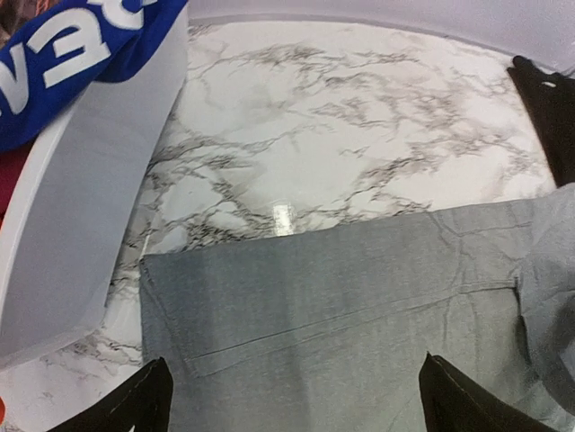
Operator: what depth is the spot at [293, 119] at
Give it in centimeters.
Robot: Approximately 30.6cm.
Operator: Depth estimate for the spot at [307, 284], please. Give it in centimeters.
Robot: About 26.1cm from the camera.
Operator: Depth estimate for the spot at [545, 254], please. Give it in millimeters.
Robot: The depth is 293mm.
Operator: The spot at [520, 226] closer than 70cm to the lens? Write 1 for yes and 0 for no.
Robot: 1
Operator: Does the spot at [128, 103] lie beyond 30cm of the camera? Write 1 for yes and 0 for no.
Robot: 0
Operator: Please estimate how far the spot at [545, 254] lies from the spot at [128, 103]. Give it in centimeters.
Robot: ~46.0cm
